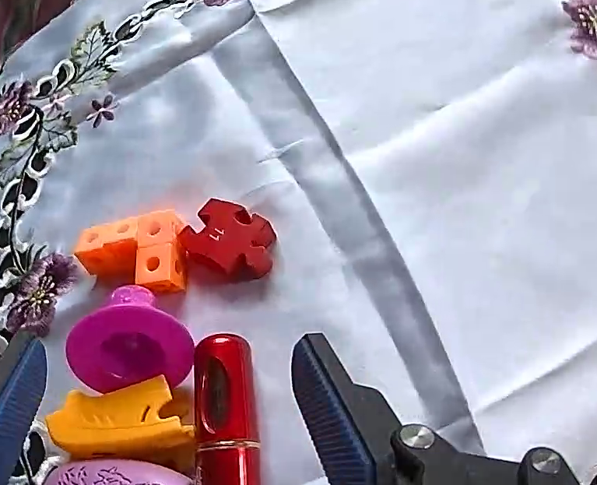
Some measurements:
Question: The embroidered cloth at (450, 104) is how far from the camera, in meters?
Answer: The depth of the embroidered cloth at (450, 104) is 0.249 meters.

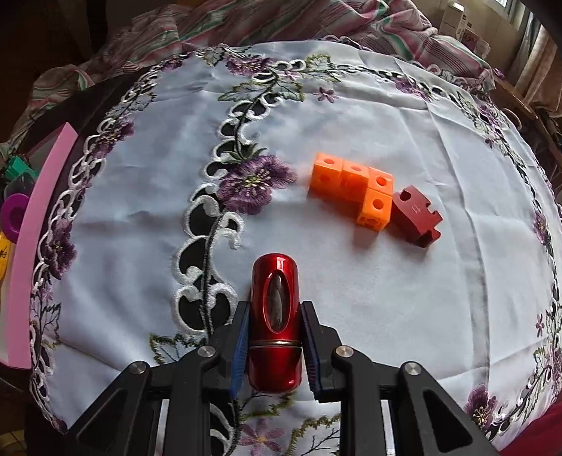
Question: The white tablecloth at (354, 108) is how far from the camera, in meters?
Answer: The depth of the white tablecloth at (354, 108) is 0.217 meters.

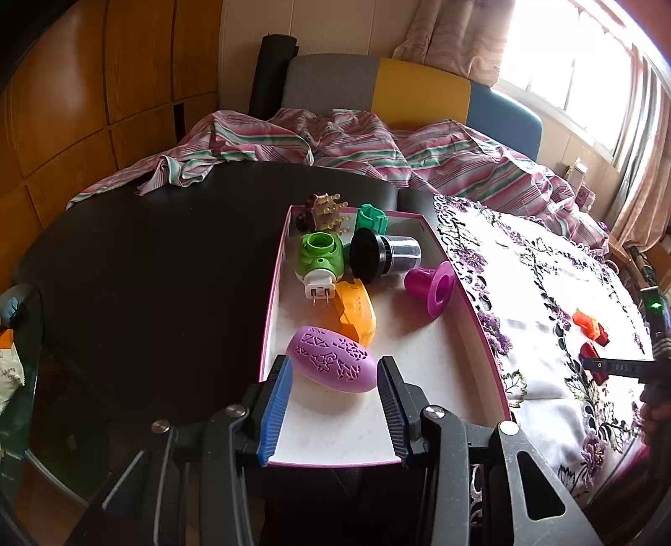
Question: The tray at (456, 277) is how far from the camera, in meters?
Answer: The depth of the tray at (456, 277) is 0.255 meters.

